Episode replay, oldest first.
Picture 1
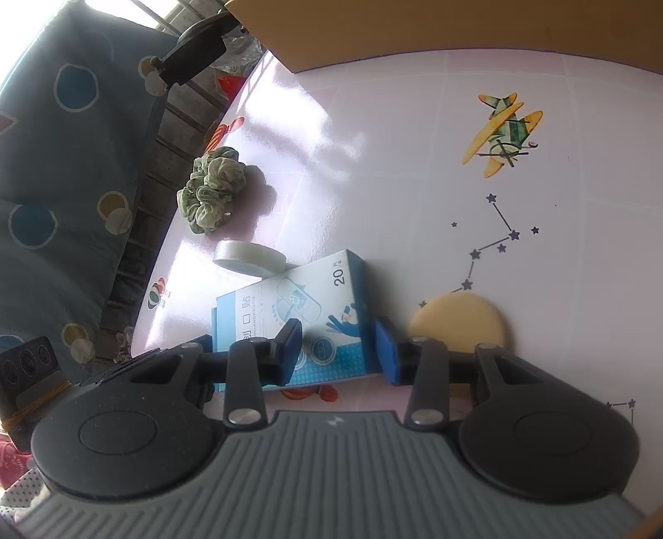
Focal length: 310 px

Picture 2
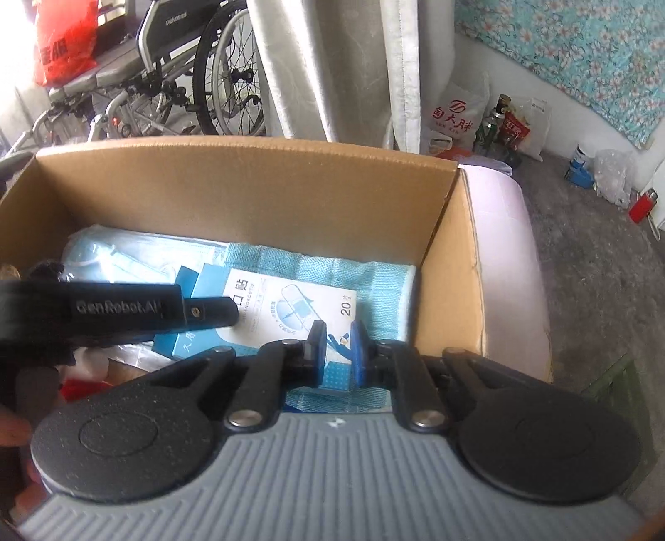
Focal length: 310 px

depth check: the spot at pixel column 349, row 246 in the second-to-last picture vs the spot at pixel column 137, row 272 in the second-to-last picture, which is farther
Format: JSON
{"result": "spot at pixel column 137, row 272 in the second-to-last picture"}

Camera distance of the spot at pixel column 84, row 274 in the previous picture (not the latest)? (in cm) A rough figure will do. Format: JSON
{"result_cm": 104}

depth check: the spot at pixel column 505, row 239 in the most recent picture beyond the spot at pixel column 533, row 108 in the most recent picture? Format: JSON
{"result": false}

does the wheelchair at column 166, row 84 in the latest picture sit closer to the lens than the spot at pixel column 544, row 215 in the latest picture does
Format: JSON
{"result": true}

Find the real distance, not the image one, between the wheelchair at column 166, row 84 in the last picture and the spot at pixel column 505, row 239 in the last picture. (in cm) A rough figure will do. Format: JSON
{"result_cm": 80}

